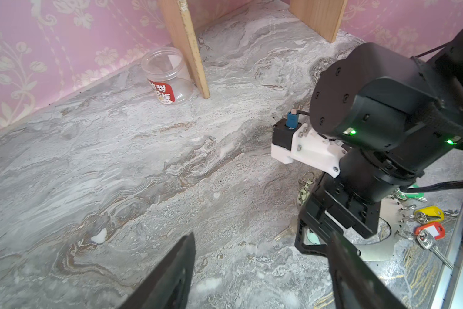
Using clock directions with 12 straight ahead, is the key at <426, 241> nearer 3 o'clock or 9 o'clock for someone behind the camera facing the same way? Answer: 3 o'clock.
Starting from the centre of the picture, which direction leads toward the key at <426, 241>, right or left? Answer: Right.
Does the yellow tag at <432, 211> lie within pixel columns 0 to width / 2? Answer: No.
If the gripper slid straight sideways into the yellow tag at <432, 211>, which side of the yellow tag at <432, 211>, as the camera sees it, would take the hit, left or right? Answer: Left.
